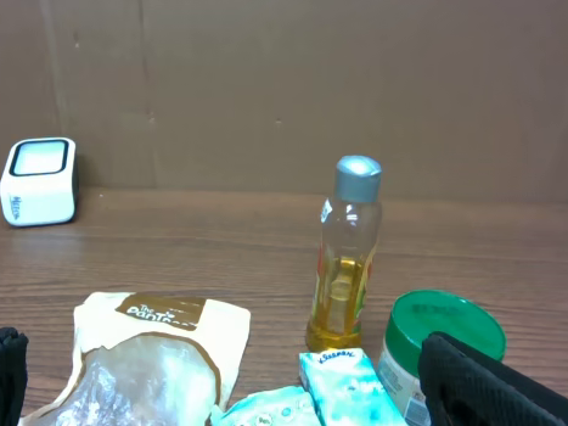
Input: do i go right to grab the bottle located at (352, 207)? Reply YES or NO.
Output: YES
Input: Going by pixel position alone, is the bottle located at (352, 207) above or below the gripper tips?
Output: above
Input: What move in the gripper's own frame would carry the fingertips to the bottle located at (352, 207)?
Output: 8.3 cm to the right, then 4.5 cm down, then 18.0 cm forward
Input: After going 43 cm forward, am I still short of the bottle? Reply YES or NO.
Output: NO
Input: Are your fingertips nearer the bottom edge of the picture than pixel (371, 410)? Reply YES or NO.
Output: NO
